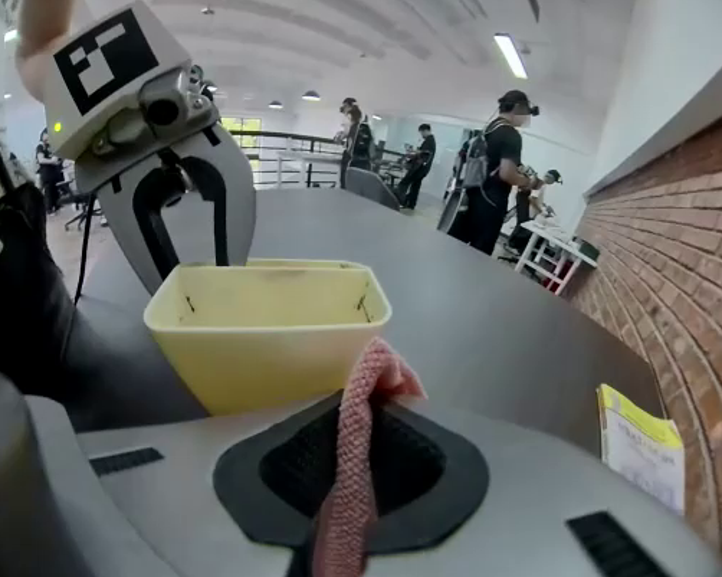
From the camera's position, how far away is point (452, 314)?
11.83 inches

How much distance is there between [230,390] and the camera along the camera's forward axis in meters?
0.106

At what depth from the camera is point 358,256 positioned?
0.394 m

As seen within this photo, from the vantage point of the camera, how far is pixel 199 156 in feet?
0.335

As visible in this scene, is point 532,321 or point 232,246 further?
point 532,321

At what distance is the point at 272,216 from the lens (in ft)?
1.616

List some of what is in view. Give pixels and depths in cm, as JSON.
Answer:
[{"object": "pink cloth", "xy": [363, 396], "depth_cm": 8.5}]

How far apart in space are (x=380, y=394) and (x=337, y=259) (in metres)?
0.297

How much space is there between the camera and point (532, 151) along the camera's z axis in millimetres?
3189

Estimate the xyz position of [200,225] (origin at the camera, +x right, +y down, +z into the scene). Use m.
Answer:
(-0.345, -0.134, 0.389)

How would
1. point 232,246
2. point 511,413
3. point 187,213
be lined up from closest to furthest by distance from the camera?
point 232,246 < point 511,413 < point 187,213

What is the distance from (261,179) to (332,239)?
366.9cm

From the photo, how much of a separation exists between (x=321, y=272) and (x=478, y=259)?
0.500 meters

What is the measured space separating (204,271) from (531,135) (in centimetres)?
549.8

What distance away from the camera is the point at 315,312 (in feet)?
0.485

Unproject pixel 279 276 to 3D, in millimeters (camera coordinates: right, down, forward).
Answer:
(-52, -7, 132)

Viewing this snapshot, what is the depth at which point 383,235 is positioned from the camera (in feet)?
1.701

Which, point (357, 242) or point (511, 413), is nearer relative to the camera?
point (511, 413)
